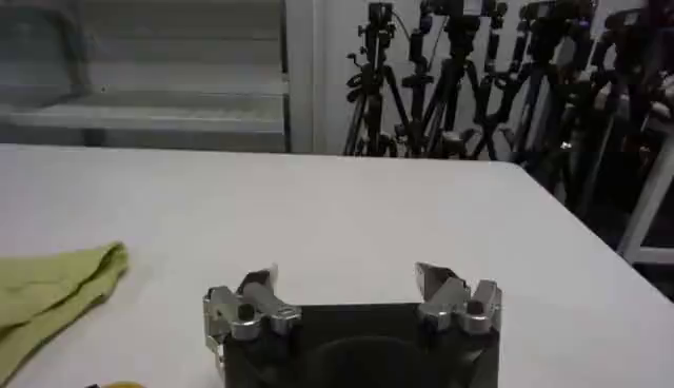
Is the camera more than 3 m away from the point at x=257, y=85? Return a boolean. false
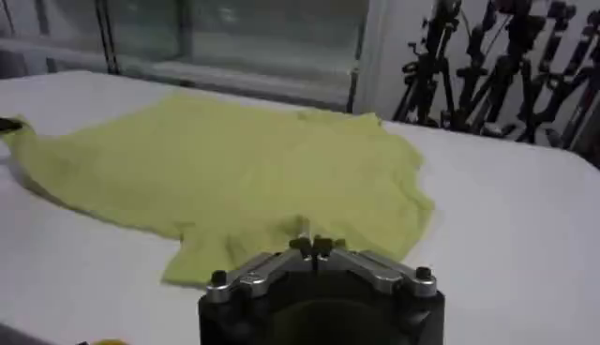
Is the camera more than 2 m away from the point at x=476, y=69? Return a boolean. false
